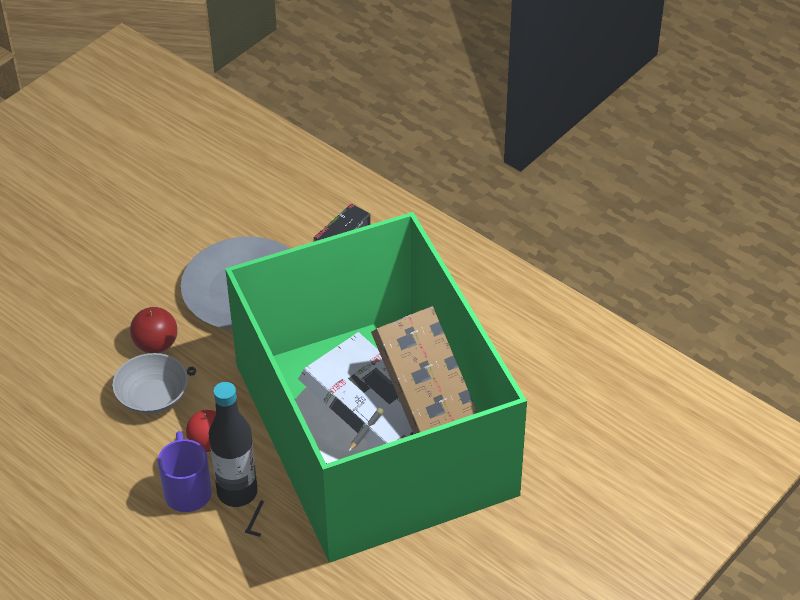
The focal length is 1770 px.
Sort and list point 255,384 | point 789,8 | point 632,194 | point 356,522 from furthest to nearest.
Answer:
1. point 789,8
2. point 632,194
3. point 255,384
4. point 356,522

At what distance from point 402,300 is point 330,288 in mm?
143

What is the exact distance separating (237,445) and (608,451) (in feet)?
1.851

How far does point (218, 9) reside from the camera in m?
4.325

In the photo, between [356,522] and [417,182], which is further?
[417,182]

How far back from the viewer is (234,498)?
257.0 centimetres

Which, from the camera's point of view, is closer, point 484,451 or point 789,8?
point 484,451

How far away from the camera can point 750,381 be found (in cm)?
375.7

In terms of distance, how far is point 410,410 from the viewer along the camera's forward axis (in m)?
2.540

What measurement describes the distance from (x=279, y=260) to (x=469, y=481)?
0.436 meters

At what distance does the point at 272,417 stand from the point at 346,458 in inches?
10.40

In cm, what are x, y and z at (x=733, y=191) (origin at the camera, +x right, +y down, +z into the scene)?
(78.0, -25.4, 414.6)

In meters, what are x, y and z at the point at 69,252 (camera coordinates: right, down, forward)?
(-0.547, -0.079, 2.936)

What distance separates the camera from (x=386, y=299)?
9.153ft

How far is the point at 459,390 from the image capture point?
2558 mm

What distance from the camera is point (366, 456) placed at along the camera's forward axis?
7.791 feet

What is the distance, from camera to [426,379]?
254.9cm
